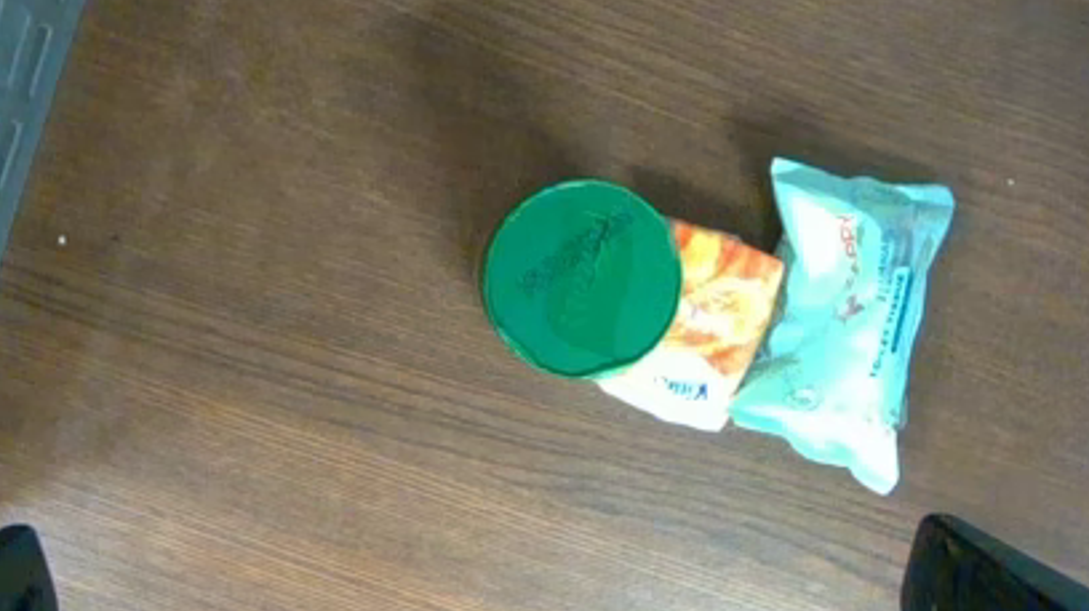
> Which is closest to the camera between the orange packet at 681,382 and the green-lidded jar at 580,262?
The green-lidded jar
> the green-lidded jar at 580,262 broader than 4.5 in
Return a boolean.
False
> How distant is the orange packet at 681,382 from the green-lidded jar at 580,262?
Approximately 85 mm
